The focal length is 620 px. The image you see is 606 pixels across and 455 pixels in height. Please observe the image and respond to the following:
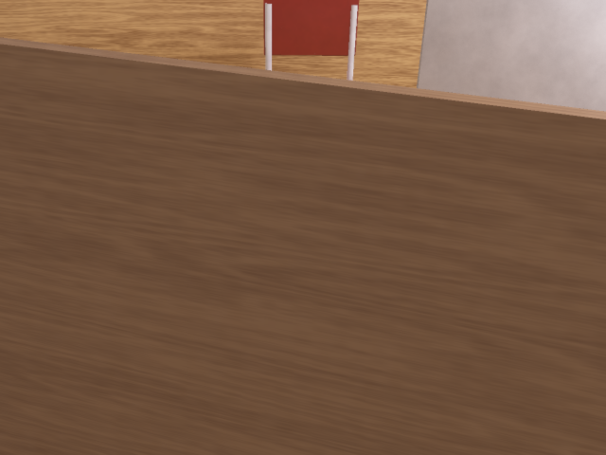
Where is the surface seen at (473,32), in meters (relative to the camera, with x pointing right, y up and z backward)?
(0.245, 0.279, -0.886)

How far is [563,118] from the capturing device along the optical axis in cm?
46.4

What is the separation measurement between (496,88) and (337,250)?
0.47 metres

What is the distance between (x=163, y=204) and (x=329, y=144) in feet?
0.60

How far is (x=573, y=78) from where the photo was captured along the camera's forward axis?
86.7 centimetres

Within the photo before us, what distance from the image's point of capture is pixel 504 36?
0.87 meters

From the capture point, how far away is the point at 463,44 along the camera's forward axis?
89.8 cm

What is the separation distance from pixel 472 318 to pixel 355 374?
0.472ft

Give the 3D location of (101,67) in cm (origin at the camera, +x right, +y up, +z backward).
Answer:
(-17.8, 14.1, -56.1)

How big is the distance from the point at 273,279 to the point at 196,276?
84mm

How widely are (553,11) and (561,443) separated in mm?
563

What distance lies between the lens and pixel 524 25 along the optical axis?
85.8 cm

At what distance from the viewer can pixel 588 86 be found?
0.86 m

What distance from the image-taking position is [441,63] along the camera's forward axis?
3.025 ft

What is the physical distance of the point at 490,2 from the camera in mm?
860

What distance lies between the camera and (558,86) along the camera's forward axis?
2.884ft

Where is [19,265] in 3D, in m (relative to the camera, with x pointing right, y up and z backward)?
(-0.317, -0.043, -0.713)
